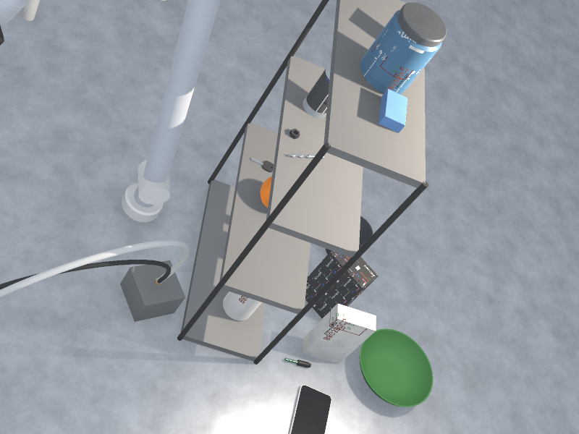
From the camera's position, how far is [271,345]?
69.27 inches

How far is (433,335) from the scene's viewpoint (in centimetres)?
207.5

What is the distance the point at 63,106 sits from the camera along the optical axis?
1971mm

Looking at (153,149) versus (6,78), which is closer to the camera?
(153,149)

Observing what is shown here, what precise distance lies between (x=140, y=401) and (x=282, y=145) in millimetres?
551

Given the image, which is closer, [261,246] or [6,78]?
[261,246]

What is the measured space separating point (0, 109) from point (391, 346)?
99.2 cm

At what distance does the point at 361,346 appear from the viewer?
1.908 m

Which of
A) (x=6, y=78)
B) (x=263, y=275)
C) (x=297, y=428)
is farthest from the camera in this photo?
(x=6, y=78)

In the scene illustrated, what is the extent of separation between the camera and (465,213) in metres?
2.362

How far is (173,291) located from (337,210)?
404 millimetres

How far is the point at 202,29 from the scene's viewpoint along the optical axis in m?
1.468

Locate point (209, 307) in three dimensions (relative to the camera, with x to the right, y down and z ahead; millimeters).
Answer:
(-164, 186, 1830)

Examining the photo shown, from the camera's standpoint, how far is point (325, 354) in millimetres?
1884

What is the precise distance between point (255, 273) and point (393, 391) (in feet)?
1.575

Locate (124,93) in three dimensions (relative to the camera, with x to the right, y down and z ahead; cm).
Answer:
(-38.4, -28.7, 207.0)

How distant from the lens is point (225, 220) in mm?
1975
